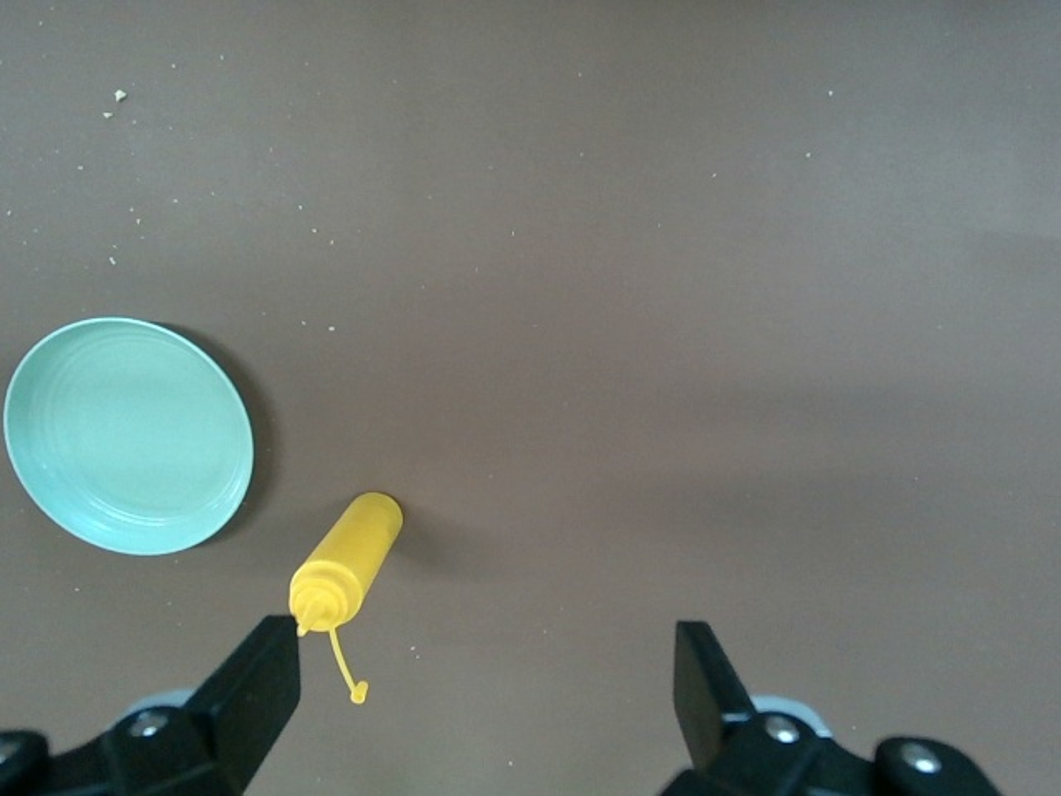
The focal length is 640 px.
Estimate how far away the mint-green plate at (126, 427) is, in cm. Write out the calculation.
Physical size: about 19.8 cm
Edges: (36, 344), (219, 527)
Size in pixels = sqrt((219 - 36)^2 + (527 - 344)^2) = 259 px
Distance = focal length * physical size / size in pixels = 640 * 19.8 / 259 = 48.9 cm
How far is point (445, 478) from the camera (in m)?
0.542
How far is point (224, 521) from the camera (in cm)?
52.5
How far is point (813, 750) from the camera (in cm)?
9.9
